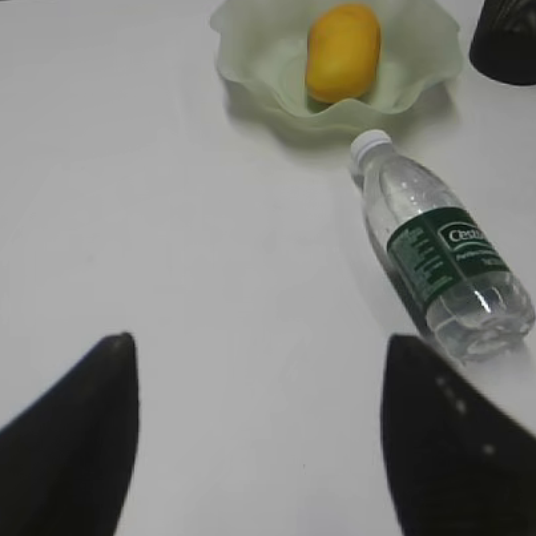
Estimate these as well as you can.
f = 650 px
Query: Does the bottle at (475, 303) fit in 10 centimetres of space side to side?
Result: yes
